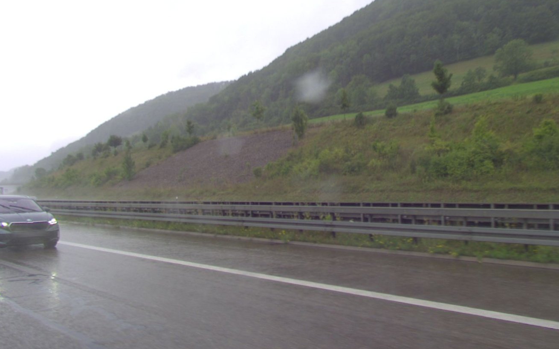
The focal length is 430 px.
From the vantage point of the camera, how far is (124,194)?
74672 millimetres

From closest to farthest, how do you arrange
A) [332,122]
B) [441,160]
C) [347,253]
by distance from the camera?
[347,253]
[441,160]
[332,122]

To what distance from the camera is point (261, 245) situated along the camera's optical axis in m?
14.5

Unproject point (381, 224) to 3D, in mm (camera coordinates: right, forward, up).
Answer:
(2730, 11263, -1300)

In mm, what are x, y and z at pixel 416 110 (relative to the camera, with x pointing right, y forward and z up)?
(17828, 55461, 8167)

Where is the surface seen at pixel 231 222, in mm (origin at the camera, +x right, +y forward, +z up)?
(-1778, 15662, -1718)

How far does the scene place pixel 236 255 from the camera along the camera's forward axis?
1521cm

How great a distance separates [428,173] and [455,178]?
330cm

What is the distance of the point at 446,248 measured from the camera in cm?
1010

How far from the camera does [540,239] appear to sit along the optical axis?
871 cm

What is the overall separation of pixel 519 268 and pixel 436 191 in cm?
2563

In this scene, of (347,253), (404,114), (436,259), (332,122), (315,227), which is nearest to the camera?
(436,259)

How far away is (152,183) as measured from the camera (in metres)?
76.7

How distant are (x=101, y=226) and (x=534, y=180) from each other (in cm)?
2880

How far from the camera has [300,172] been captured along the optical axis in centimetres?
4760

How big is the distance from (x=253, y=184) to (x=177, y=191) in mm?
16388

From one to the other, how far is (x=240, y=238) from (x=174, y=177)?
62.1 metres

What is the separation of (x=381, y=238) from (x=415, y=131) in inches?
1531

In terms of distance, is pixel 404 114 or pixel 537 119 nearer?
pixel 537 119

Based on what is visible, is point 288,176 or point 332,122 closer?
point 288,176

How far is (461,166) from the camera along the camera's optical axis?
34.0 m

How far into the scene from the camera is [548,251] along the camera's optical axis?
8919mm

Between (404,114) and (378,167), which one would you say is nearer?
(378,167)
